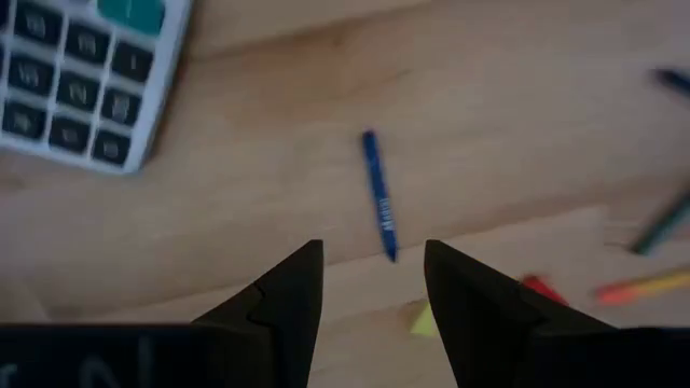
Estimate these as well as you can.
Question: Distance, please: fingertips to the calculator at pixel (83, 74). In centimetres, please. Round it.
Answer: about 15 cm

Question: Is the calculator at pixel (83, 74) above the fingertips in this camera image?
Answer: yes

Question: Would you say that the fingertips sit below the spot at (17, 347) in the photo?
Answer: no

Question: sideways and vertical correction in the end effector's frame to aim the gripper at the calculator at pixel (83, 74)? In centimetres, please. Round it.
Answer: left: 13 cm / up: 5 cm

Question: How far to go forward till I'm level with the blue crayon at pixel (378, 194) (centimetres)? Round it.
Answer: about 11 cm

